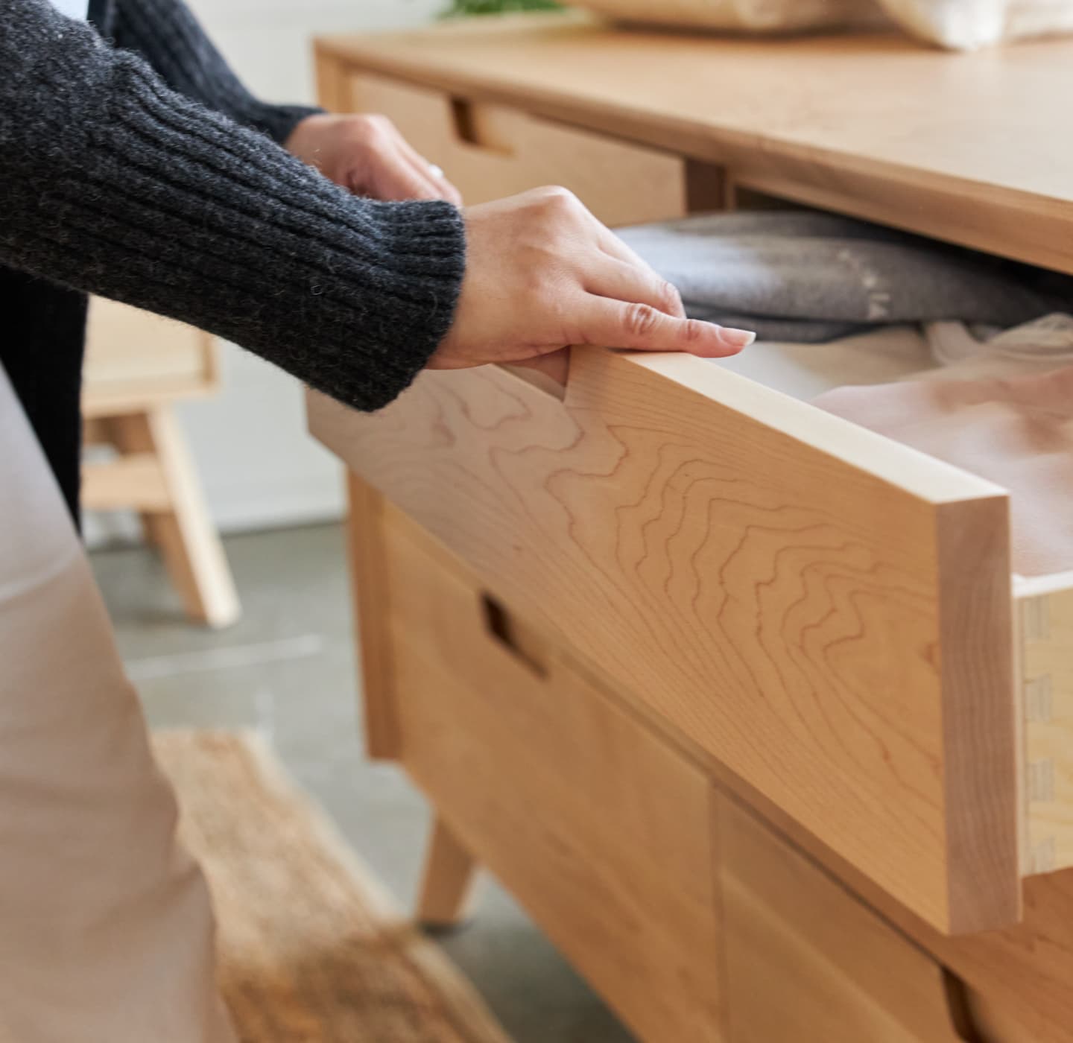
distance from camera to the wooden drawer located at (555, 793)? Depth: 190.2 cm.
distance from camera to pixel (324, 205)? Depth: 133.0 cm.
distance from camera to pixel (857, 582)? Depth: 113.9 cm.
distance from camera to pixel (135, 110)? Depth: 132.0 cm.
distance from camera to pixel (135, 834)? Depth: 158.1 cm.
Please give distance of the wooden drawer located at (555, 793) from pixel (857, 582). Straight line: 80.2 cm.
